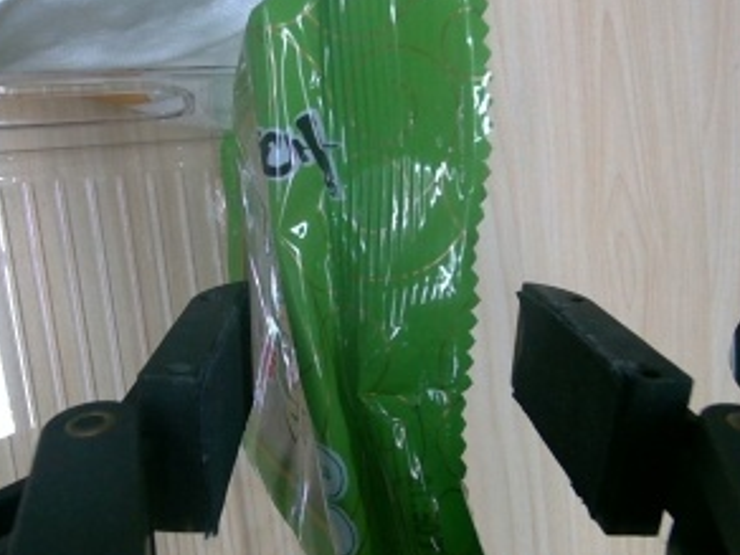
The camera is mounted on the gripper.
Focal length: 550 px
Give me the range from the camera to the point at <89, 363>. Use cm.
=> In camera coordinates, the point at <89, 363> has a depth of 19.4 cm.
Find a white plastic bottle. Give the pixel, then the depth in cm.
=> I'd need a view that shows the white plastic bottle, and this one doesn't.
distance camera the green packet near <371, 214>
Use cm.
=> The camera is separated from the green packet near <371, 214> by 6.3 cm.
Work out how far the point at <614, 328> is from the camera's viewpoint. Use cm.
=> As far as I can tell, the point at <614, 328> is 8.6 cm from the camera.
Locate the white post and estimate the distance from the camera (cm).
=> I can't see the white post here.
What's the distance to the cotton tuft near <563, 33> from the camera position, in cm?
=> I don't see the cotton tuft anywhere in the frame.
